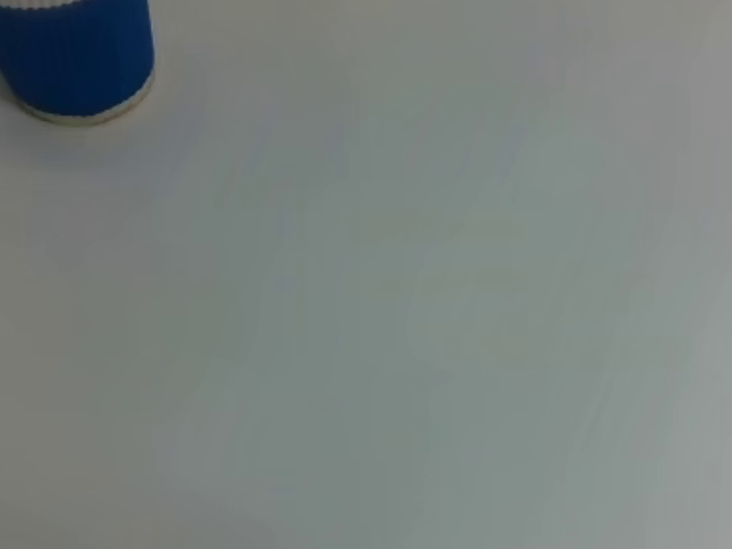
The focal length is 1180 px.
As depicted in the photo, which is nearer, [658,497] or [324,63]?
[658,497]

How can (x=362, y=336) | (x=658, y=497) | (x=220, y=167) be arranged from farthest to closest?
(x=220, y=167), (x=362, y=336), (x=658, y=497)

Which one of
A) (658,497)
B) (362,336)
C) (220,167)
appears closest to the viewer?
(658,497)

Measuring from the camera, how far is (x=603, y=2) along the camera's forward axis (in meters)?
0.507

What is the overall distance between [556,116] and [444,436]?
0.153 meters

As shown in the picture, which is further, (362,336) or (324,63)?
(324,63)

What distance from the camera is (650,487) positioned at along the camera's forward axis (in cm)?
36.3

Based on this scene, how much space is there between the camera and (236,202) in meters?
0.443

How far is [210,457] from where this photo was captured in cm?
37.5

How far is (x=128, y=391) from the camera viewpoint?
0.393m

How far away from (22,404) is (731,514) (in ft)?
0.748

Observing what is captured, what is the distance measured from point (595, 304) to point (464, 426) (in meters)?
0.068

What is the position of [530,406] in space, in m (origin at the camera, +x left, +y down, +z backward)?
(-0.054, 0.043, -0.383)

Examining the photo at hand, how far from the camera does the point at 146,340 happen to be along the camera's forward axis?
0.406 m

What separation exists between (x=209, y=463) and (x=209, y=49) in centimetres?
19.7

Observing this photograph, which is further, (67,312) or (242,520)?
(67,312)

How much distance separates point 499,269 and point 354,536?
114 mm

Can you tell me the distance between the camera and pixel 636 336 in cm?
39.8

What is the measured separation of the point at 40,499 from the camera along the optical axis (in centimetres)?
36.9

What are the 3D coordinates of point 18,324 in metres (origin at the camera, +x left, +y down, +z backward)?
(0.120, 0.017, -0.412)

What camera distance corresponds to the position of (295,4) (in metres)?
0.514

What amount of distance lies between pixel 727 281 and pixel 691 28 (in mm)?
134

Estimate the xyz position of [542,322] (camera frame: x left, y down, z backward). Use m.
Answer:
(-0.061, 0.016, -0.403)
